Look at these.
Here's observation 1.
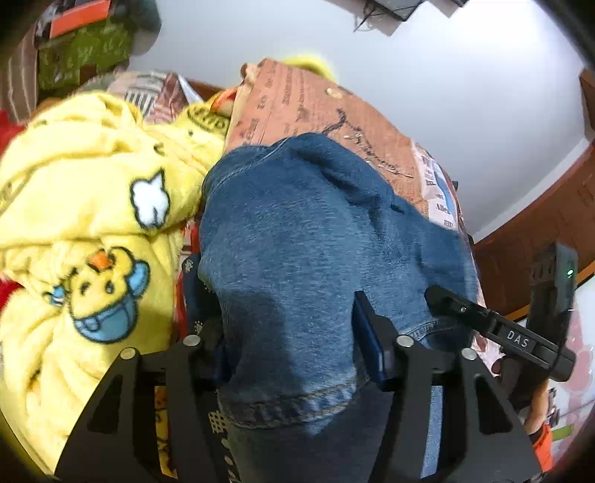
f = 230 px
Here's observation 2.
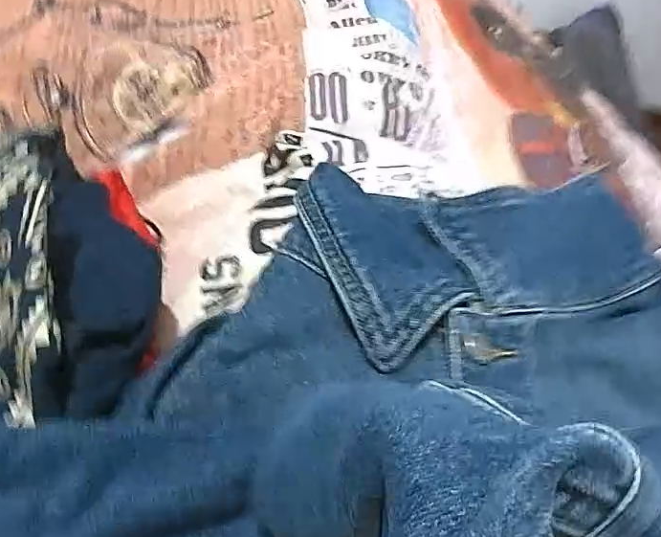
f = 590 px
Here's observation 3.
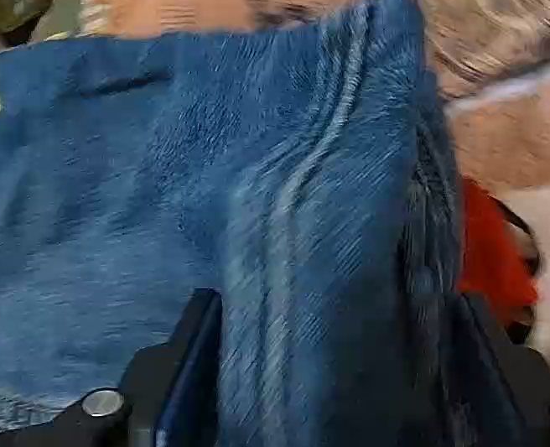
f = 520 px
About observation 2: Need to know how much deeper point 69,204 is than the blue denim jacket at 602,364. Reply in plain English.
Looks like 5.5 cm.

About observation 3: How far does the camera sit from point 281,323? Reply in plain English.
It's 8.1 cm away.

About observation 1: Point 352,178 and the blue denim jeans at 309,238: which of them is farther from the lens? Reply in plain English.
Point 352,178, by depth.

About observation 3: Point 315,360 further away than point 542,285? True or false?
False

